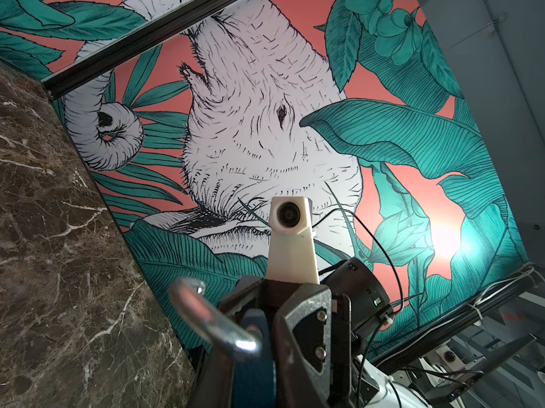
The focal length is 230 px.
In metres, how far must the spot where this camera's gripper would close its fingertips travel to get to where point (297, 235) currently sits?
0.13

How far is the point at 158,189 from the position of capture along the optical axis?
22.86 inches

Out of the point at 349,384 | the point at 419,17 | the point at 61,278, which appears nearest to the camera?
the point at 349,384

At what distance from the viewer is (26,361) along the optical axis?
0.23 m

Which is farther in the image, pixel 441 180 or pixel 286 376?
pixel 441 180

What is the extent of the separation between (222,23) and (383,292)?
2.205 feet

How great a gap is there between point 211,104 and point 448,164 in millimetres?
668

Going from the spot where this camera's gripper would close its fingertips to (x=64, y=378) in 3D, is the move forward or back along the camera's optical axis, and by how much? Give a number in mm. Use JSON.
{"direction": "forward", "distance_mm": 163}

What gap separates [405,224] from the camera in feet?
2.21

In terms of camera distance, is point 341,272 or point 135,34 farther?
point 135,34

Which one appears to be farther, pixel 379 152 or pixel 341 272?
pixel 379 152

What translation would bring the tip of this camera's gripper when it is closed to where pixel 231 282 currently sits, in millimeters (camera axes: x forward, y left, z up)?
(526, 105, -149)

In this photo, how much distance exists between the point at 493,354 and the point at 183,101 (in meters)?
0.95

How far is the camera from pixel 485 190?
70.0cm

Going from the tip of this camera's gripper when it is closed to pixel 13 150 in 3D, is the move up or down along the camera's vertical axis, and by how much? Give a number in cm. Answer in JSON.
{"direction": "up", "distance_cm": 12.7}

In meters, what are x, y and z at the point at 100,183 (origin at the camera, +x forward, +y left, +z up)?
(0.559, 0.448, 0.049)

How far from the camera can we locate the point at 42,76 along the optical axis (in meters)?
0.49

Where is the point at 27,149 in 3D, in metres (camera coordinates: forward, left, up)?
(0.348, 0.413, 0.086)

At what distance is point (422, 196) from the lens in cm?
67.3

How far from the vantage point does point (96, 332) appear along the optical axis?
12.86 inches

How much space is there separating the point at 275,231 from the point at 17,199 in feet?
1.22

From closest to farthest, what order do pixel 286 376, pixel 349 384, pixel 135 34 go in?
pixel 286 376, pixel 349 384, pixel 135 34

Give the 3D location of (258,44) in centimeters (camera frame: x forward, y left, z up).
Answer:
(59.7, 3.9, 39.8)

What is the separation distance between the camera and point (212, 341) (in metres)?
0.06

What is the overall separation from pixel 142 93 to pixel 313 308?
640 mm

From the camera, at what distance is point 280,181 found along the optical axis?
622mm

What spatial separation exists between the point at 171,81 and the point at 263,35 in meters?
0.27
